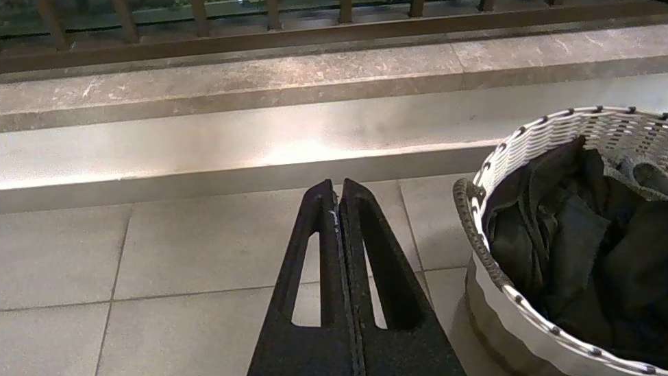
### Give the depth of the spot at x=544, y=192 relative to the camera. No need to be exact.
58cm

### Please estimate how far the spot at x=560, y=171 lies from the floor tiles at x=200, y=249. No need to be exact.
62cm

